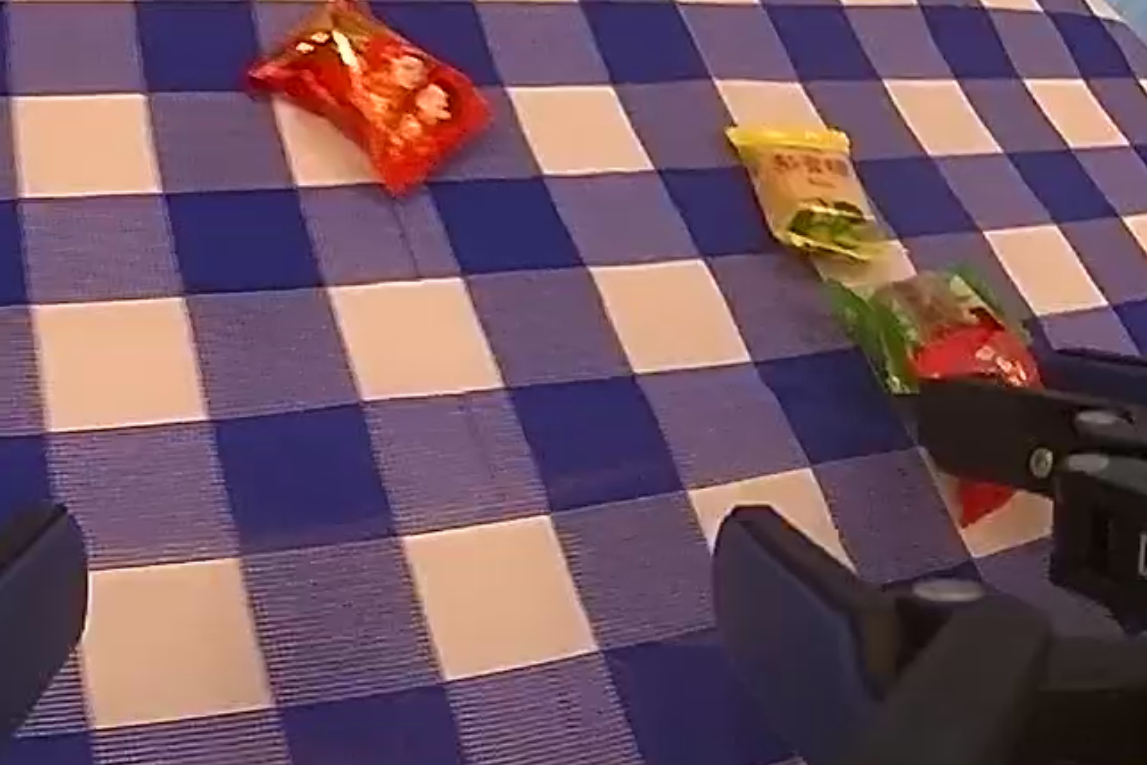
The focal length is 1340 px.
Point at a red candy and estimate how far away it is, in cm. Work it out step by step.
Pixel: (384, 93)
Opposite edges: (291, 34), (451, 151)
Size in the image = √((451 − 291)² + (151 − 34)²) = 198 px
Real size ≈ 4.3 cm
Distance = focal length × real size / size in the image = 1340 × 4.3 / 198 = 29.1 cm
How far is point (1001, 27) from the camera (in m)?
0.377
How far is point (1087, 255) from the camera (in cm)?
31.5
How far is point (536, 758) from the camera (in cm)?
19.8
